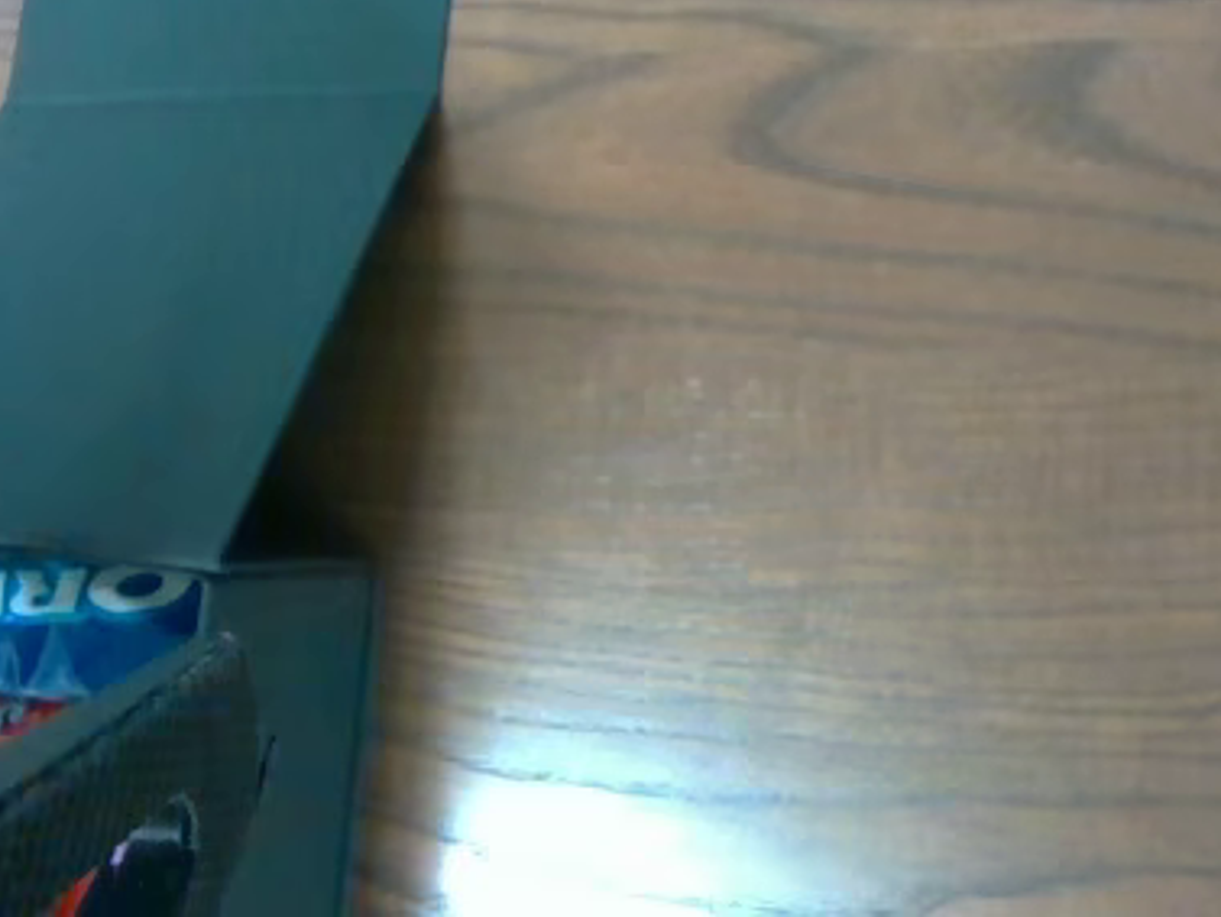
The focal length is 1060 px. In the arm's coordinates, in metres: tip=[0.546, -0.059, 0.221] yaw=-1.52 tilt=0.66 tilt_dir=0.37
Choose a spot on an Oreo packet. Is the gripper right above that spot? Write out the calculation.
Oreo packet: at (40, 626)
Where the gripper would land: (926, 588)
Gap right in the picture ~ -0.254 m
Gap up in the picture ~ -0.013 m
Picture right, in the arm's axes = (cos(yaw), sin(yaw)) = (cos(-1.52), sin(-1.52)) = (0.051, -0.999)
Picture up, in the arm's axes = (-sin(yaw), cos(yaw)) = (0.999, 0.051)
Move = gap right * picture right + gap up * picture up = -0.254 * (0.051, -0.999) + (-0.013) * (0.999, 0.051) = (-0.026, 0.253) m
New position = tip + move = (0.546, -0.059) + (-0.026, 0.253) = (0.520, 0.194) m
Length of the move = sqrt((-0.026)**2 + 0.253**2) = 0.254 m
Lined up (within 0.02 m)? 0.254 >= 0.02, so no
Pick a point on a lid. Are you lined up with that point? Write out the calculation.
Lid: at (40, 393)
Where the gripper would land: (926, 588)
Gap right in the picture ~ -0.270 m
Gap up in the picture ~ 0.058 m
Picture right, in the arm's axes = (cos(yaw), sin(yaw)) = (cos(-1.52), sin(-1.52)) = (0.051, -0.999)
Picture up, in the arm's axes = (-sin(yaw), cos(yaw)) = (0.999, 0.051)
Move = gap right * picture right + gap up * picture up = -0.270 * (0.051, -0.999) + 0.058 * (0.999, 0.051) = (0.044, 0.273) m
New position = tip + move = (0.546, -0.059) + (0.044, 0.273) = (0.590, 0.214) m
Length of the move = sqrt(0.044**2 + 0.273**2) = 0.277 m
Lined up (within 0.02 m)? 0.277 >= 0.02, so no
